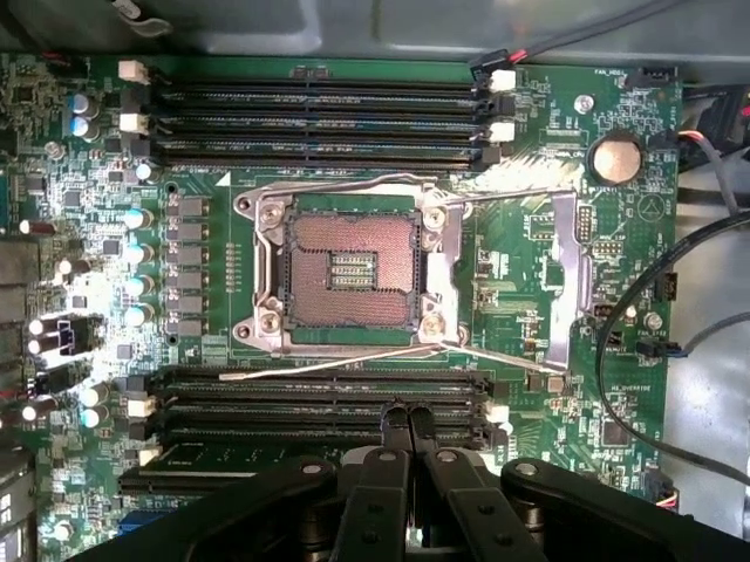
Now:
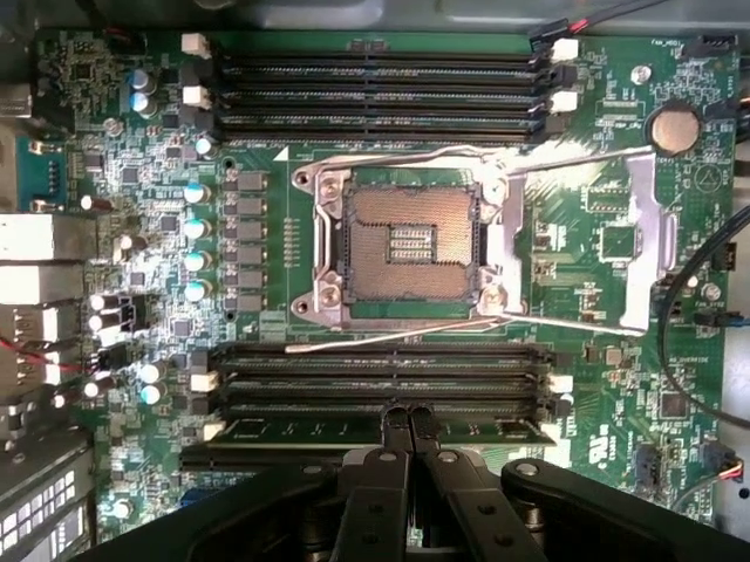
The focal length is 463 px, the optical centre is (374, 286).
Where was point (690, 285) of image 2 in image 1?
[629, 315]
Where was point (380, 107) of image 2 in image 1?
[321, 134]
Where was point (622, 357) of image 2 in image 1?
[564, 385]
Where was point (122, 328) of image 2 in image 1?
[61, 352]
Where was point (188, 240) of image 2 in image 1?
[130, 264]
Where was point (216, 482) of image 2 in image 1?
[157, 505]
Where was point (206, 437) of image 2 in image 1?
[142, 462]
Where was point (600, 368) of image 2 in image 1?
[542, 395]
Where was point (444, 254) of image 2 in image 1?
[385, 281]
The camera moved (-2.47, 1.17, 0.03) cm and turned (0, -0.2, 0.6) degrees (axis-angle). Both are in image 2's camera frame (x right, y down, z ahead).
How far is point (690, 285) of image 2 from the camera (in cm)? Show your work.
Same point in image 1: (629, 315)
Lens distortion: small
With the camera's turn undone = (629, 315) rotated by (0, 0.2, -0.6) degrees = (631, 312)
Shift in x = 631 - 690 = -59 px
Pixels from centre = 631 - 374 = 257 px
Depth = (focal length * move right - pixels from centre * move ahead) / shift = (463 * (-2.47) - 257 * 0.03) / (-59) = (-1143.61 - 7.71) / (-59) = -1151.32 / (-59) = 19.5 cm
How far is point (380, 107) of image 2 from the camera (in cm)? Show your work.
Same point in image 1: (321, 134)
Lens distortion: small
With the camera's turn undone = (321, 134) rotated by (0, 0.2, -0.6) degrees = (321, 135)
Shift in x = 321 - 380 = -59 px
Pixels from centre = 321 - 374 = -53 px
Depth = (focal length * move right - pixels from centre * move ahead) / shift = (463 * (-2.47) - (-53) * 0.03) / (-59) = (-1143.61 - (-1.59)) / (-59) = -1142.02 / (-59) = 19.4 cm
